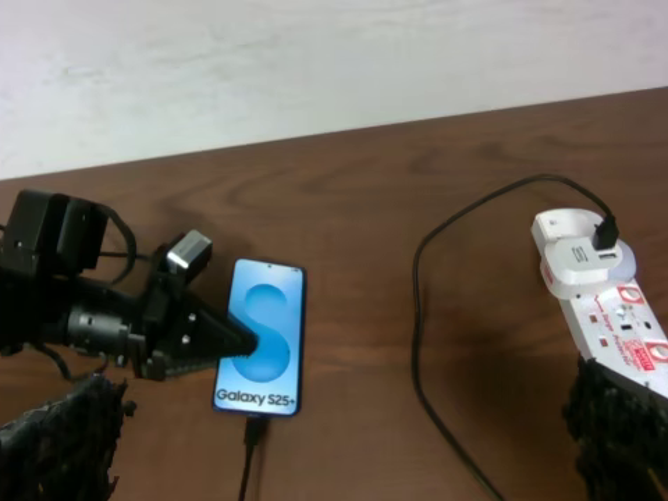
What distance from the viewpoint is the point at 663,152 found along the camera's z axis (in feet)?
1.667

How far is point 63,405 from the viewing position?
3.07 inches

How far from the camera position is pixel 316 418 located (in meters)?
0.395

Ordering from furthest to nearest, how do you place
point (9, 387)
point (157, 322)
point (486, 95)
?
point (486, 95), point (9, 387), point (157, 322)

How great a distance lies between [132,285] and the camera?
0.526 meters

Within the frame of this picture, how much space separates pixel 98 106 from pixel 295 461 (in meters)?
0.505

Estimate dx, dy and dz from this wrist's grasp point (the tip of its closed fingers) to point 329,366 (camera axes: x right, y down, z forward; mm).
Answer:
(-4, 74, 328)

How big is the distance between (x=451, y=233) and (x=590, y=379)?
1.358 feet

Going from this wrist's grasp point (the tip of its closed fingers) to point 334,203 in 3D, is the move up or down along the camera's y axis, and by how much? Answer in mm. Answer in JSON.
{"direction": "up", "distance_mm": 91}

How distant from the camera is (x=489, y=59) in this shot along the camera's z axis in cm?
55.6

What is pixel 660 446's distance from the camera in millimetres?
70

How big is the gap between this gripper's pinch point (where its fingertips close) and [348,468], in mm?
307

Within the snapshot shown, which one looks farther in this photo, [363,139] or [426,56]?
[363,139]

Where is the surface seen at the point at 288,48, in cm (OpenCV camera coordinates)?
(-5.4, -24.1, 53.5)

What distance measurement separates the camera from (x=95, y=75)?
55.4cm

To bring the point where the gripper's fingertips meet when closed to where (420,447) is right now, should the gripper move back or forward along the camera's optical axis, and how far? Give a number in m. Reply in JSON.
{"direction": "forward", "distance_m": 0.271}

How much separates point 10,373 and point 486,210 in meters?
0.549

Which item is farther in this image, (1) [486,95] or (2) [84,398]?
(1) [486,95]

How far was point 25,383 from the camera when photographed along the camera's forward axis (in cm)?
47.0

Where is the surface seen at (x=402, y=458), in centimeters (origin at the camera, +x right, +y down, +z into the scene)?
(5.5, 16.7, 36.3)

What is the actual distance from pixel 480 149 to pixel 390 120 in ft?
0.429

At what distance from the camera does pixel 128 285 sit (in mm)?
528

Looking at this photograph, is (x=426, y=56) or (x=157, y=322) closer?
(x=157, y=322)

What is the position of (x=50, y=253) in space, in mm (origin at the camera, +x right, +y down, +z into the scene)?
(-219, 3, 345)

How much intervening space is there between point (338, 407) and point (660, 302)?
305 millimetres

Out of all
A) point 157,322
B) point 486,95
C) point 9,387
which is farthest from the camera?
point 486,95

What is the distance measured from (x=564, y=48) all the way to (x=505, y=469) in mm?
485
